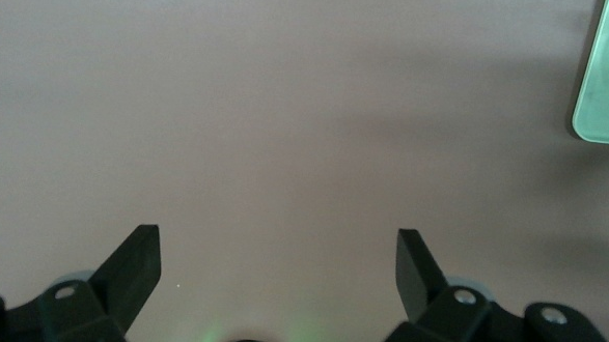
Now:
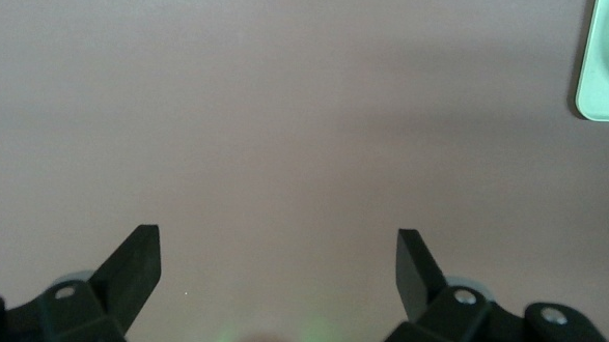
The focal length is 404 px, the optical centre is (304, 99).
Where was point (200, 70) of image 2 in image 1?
[207, 68]
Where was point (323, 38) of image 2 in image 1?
[331, 44]
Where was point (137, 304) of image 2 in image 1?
on the gripper
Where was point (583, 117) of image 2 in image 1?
[578, 137]
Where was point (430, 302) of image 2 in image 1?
on the gripper
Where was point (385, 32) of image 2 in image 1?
[392, 42]
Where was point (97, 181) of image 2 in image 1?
[96, 171]
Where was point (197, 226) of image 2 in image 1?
[194, 221]
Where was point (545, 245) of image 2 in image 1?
[533, 259]
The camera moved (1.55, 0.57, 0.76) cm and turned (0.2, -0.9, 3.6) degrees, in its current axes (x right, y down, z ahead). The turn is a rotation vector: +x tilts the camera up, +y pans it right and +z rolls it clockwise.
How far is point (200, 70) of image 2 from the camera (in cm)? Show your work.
Same point in image 1: (207, 68)
Lens distortion: small
Corrected for the turn = (207, 68) rotated by (-0.2, 0.9, -3.6) degrees = (212, 75)
Parallax in x = 212 − 200 = 12 px
Pixels from centre = 212 − 304 = -92 px
Depth = (focal length × move right − pixels from centre × move ahead) / parallax = (404 × 1.55 − (-92) × 0.76) / 12 = (626.2 − (-69.92)) / 12 = 696.12 / 12 = 58.0 cm
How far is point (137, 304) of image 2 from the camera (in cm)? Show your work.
Same point in image 1: it moves with the camera, so can't triangulate
Depth ≈ 13.3 cm
